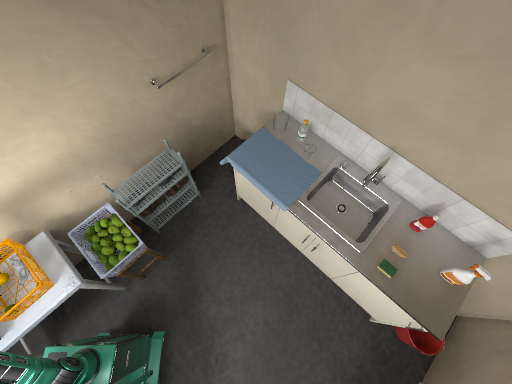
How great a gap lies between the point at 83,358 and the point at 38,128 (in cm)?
124.8

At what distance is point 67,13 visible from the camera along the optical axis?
109.4cm

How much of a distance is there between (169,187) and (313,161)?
118.5 centimetres

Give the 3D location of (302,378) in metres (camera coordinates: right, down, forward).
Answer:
(0.383, 1.535, 2.003)

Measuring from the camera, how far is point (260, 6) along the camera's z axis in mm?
1458

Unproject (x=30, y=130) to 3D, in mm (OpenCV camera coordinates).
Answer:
(-1196, -326, 1290)

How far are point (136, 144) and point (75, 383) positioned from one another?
1497 mm

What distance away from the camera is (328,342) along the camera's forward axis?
2.109 metres

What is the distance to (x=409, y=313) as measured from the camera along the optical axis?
4.564ft

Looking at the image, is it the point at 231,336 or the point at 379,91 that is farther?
the point at 231,336

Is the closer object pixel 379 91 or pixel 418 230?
pixel 379 91

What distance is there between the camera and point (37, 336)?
208.4cm

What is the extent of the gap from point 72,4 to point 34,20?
6.77 inches

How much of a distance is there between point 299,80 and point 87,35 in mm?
1207

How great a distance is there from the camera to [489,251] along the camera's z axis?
147.5 centimetres

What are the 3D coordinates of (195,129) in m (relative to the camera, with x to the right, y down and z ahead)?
(-0.579, -0.598, 2.327)

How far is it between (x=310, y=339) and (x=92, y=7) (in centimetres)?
266.8

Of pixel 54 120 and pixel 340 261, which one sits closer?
pixel 54 120

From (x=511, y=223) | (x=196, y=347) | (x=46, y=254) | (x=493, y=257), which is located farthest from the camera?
(x=196, y=347)

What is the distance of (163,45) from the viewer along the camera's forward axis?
1.533 metres

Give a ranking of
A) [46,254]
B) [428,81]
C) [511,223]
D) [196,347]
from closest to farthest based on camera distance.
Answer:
[428,81] < [511,223] < [46,254] < [196,347]

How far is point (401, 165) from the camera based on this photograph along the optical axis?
150.7 cm

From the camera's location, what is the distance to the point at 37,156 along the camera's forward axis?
4.606ft
